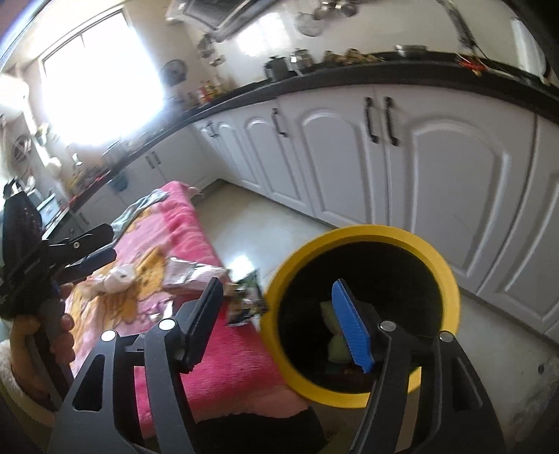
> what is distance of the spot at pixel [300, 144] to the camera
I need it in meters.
approximately 0.760 m
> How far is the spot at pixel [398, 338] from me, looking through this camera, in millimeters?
approximately 63 mm
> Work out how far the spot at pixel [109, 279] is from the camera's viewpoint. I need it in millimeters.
approximately 309 mm
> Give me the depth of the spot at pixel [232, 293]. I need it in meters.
approximately 0.244 m
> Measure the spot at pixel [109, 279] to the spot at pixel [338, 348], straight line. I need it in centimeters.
approximately 45.7 cm
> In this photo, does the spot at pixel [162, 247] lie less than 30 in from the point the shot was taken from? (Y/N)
Y
